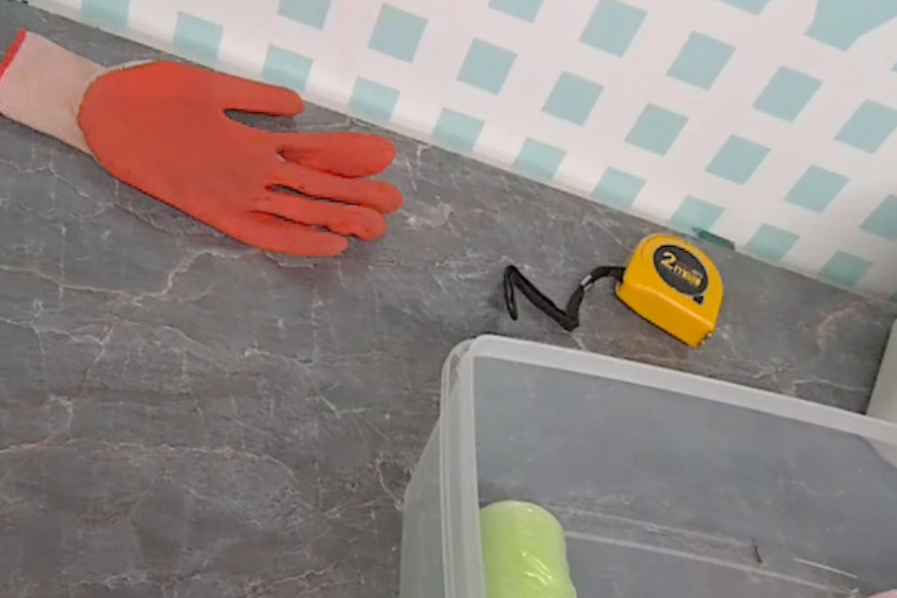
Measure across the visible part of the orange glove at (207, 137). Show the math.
True size ≈ 22.4 cm
Edges: (17, 42), (385, 226)
Size in the image = √((385 − 17)² + (226 − 42)²) = 411 px
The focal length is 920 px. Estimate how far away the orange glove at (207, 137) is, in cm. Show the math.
Distance from the camera = focal length × true size ÷ size in the image = 920 × 22.4 ÷ 411 = 50.1 cm
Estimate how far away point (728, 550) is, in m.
0.463
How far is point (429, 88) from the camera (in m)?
0.603
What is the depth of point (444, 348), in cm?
48.7
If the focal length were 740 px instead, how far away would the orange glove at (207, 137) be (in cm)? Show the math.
Distance from the camera = focal length × true size ÷ size in the image = 740 × 22.4 ÷ 411 = 40.3 cm
